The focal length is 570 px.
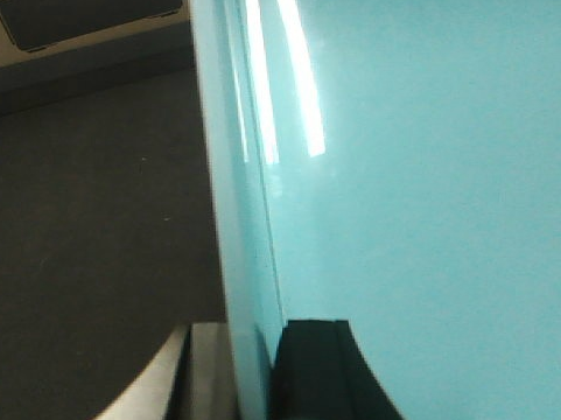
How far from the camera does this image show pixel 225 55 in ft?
0.42

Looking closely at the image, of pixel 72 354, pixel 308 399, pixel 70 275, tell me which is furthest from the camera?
pixel 70 275

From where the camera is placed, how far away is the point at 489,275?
18.1 centimetres

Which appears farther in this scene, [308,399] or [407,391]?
[407,391]

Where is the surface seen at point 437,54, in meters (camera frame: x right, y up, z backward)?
(0.053, 0.053, -0.199)

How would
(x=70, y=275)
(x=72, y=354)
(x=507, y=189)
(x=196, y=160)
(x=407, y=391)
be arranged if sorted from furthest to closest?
(x=196, y=160) > (x=70, y=275) > (x=72, y=354) > (x=507, y=189) > (x=407, y=391)

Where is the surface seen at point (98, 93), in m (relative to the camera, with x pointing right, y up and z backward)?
(-0.274, 0.175, -0.855)

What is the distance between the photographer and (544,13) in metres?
0.20

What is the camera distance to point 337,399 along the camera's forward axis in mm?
86

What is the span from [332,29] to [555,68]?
77 millimetres

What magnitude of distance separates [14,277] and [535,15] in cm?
61.4

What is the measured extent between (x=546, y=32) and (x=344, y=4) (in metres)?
0.07

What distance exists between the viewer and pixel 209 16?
12.2 centimetres

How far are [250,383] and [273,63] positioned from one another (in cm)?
11.8

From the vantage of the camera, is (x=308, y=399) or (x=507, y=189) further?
(x=507, y=189)

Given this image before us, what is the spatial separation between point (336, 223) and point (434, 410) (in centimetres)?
6.0

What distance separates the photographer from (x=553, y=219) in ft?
0.61

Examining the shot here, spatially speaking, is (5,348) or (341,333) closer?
(341,333)

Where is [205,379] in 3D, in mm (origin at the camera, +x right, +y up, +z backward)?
(-12, -28, -95)

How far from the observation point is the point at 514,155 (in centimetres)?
19.4

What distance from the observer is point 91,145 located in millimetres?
790

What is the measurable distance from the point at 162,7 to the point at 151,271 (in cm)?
36.4

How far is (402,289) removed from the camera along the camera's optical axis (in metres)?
0.18
